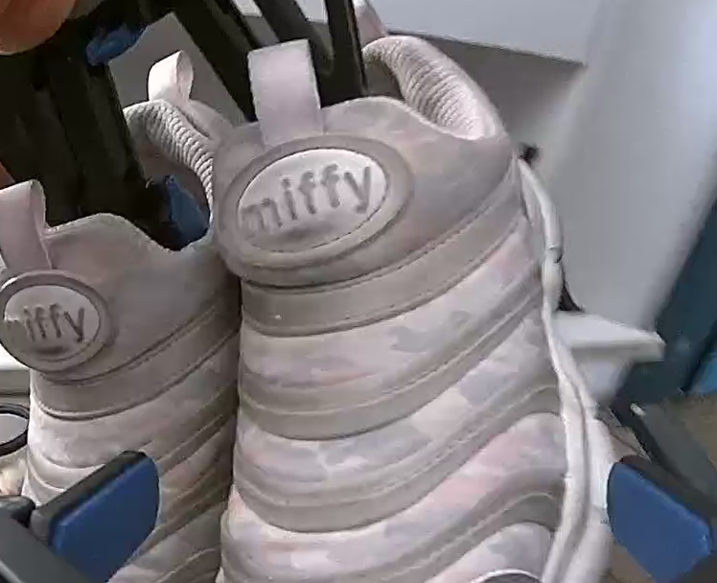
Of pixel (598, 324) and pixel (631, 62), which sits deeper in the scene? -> pixel (598, 324)
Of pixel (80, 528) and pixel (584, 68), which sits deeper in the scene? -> pixel (584, 68)
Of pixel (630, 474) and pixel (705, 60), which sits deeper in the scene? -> pixel (705, 60)
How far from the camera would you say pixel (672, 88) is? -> 21.9 in
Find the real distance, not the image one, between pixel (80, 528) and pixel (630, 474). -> 3.6 in
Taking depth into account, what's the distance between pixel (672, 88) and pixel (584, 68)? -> 4.0 in
